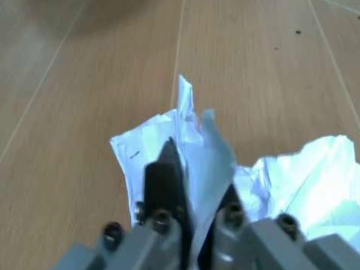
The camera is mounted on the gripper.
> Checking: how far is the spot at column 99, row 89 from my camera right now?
Roughly 24.7 centimeters
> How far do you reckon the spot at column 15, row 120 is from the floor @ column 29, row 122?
Roughly 1.6 centimeters
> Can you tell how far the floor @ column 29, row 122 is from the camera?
Roughly 22.3 centimeters
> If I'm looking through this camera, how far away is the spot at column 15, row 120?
Roughly 22.4 centimeters
